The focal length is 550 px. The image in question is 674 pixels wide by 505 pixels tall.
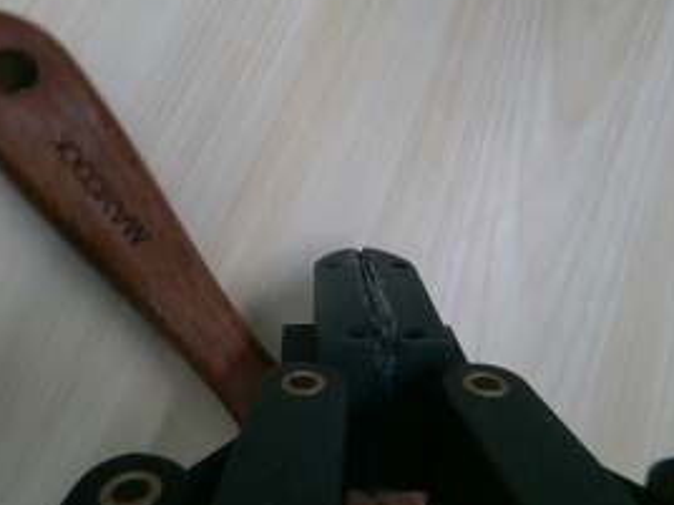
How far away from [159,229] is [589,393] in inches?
3.86

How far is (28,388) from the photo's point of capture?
9.7 cm

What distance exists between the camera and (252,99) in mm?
122

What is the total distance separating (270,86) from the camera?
0.406 ft

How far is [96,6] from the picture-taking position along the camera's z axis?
0.119 metres

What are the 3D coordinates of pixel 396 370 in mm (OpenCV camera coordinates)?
(8, 17, 77)

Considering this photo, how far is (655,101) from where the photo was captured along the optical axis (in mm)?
148

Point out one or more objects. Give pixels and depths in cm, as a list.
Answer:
- dark reddish-brown wooden spoon (106, 207): 9.6 cm

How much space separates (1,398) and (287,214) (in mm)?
65

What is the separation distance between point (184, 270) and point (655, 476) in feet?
0.247

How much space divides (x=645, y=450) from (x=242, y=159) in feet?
0.358

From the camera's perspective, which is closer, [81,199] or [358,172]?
[81,199]

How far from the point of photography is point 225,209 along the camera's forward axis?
0.114 metres

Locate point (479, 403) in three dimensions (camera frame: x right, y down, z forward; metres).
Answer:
(0.017, 0.019, 0.068)

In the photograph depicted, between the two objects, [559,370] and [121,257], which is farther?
[559,370]

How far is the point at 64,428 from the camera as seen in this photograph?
0.097 metres

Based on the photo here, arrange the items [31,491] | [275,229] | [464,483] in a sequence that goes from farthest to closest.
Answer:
[275,229] → [31,491] → [464,483]

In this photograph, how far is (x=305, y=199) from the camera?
119 mm
